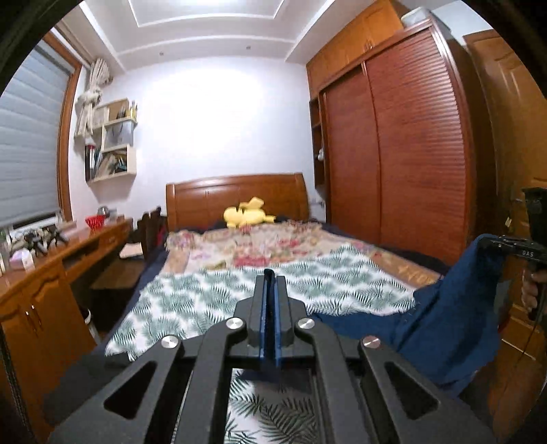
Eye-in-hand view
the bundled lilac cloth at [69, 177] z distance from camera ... No bundled lilac cloth in view
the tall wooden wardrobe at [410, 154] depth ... 0.96 meters
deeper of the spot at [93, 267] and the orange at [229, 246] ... Not in view
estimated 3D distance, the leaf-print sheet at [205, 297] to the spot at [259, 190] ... 1.48 meters
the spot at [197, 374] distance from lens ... 0.05 meters
